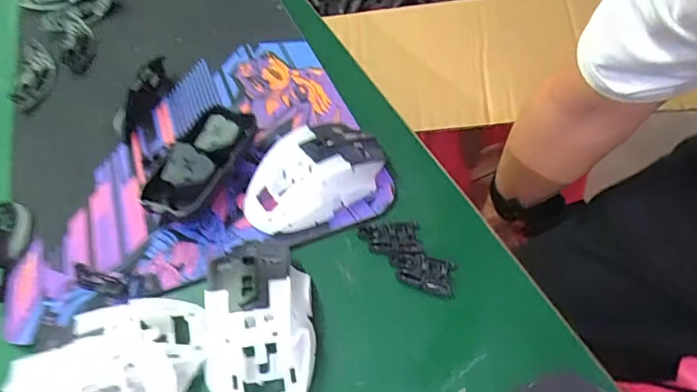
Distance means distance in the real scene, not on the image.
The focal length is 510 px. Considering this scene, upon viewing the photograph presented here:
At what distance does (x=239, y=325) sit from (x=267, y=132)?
0.195m

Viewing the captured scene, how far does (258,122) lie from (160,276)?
16.2 centimetres

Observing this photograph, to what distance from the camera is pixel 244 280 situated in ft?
1.038

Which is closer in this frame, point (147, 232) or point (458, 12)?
point (147, 232)

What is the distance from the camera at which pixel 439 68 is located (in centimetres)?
60.5

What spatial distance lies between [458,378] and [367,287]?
0.259ft

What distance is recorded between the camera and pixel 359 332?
0.327 meters

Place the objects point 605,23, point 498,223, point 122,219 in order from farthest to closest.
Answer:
point 498,223
point 122,219
point 605,23

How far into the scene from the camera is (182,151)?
392 millimetres

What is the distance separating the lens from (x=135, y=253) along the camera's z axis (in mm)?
366

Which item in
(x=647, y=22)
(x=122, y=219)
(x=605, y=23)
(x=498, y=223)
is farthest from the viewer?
(x=498, y=223)

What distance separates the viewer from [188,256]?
1.193 feet

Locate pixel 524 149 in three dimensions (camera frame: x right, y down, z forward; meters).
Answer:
(0.162, -0.044, 0.485)

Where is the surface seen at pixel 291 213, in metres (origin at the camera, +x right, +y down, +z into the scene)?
(-0.042, 0.012, 0.367)

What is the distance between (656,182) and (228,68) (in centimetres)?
42.6

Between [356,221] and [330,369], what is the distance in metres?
0.111

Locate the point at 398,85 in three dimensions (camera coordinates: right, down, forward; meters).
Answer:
(0.058, -0.131, 0.603)

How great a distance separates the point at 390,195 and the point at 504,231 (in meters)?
0.265

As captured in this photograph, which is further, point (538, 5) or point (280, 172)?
point (538, 5)

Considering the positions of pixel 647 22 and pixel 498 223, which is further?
pixel 498 223

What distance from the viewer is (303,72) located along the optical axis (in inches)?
18.95

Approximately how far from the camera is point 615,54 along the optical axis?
1.078ft

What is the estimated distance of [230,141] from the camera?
0.398 meters
